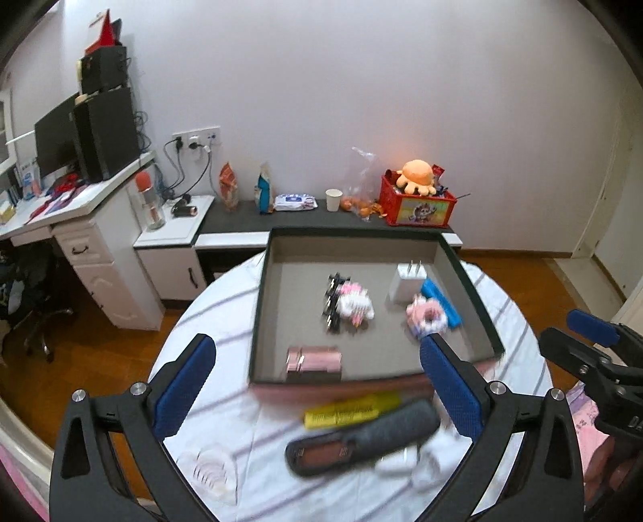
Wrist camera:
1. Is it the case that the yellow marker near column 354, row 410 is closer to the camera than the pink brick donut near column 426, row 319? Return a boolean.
true
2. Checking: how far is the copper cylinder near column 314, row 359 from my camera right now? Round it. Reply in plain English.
22 cm from the camera.
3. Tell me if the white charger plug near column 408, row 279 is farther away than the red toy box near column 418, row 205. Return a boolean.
false
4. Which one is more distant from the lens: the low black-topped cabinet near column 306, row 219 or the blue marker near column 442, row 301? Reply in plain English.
The low black-topped cabinet is the more distant one.
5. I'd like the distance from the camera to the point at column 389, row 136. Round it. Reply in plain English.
Depth: 101 cm.
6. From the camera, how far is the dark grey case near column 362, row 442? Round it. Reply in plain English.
The camera is 18 cm from the dark grey case near column 362, row 442.
